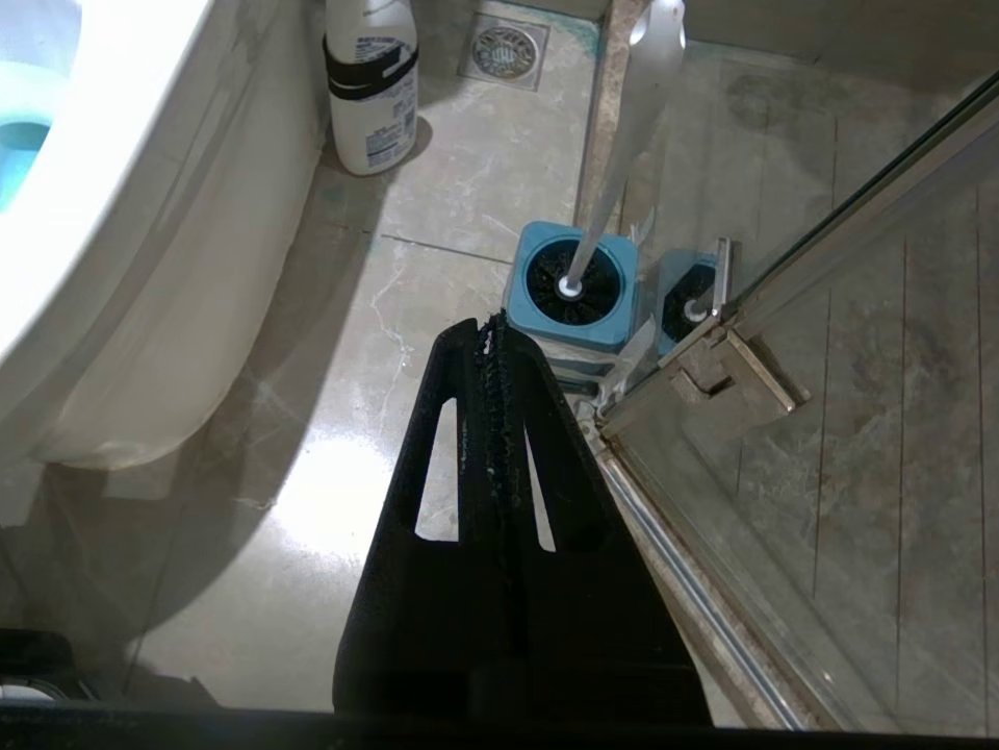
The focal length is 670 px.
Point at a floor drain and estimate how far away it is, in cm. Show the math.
Position in the image: (505, 43)
Edge pixels: (467, 43), (543, 59)
Apparent span = √((543 − 467)² + (59 − 43)²) = 78 px
Physical span ≈ 9.6 cm
Distance from the camera = focal length × physical span / apparent span = 670 × 9.6 / 78 = 82.5 cm
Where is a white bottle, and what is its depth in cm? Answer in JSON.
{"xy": [370, 48], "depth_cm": 59.3}
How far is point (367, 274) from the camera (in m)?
0.739
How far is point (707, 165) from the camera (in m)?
0.773
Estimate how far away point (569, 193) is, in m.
0.779
